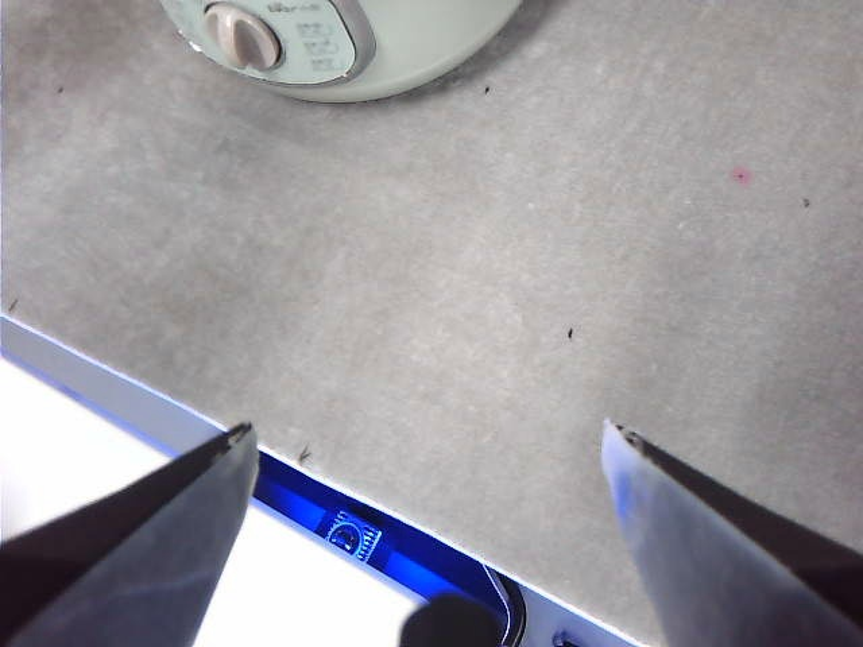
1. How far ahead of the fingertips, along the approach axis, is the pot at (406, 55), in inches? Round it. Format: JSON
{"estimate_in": 10}
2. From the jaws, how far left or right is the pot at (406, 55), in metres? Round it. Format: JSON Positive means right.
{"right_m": -0.02}
